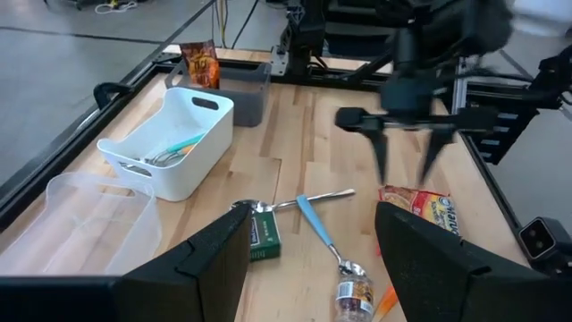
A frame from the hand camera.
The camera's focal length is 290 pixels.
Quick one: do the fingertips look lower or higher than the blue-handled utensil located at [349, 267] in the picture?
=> In the picture, the fingertips appear higher than the blue-handled utensil located at [349, 267].
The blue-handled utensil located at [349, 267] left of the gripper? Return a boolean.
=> false
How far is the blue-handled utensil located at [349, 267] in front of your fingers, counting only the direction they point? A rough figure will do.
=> 206 mm from the fingertips.
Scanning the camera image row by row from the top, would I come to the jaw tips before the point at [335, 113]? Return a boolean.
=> False.
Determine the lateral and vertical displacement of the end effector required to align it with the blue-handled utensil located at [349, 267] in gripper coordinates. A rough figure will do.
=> You'd move 67 mm right and 196 mm down.
